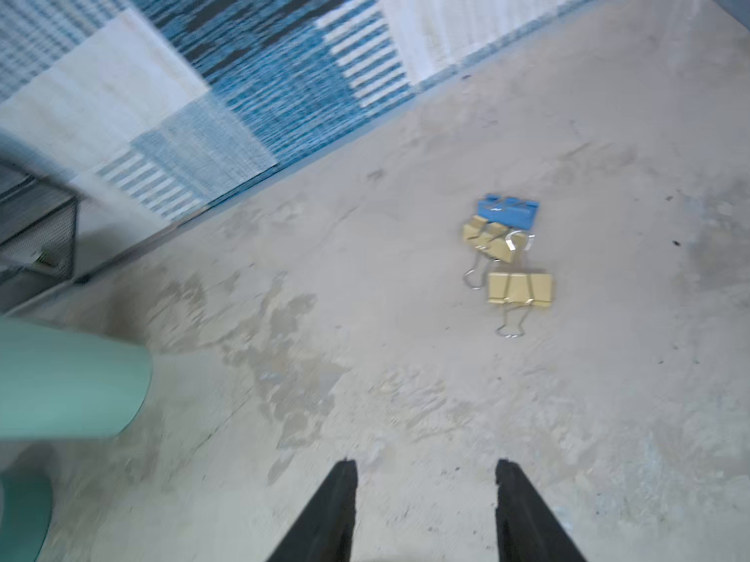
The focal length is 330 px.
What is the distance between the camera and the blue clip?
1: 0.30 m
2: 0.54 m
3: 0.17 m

1

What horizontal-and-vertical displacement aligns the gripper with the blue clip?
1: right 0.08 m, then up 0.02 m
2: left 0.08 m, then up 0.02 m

1

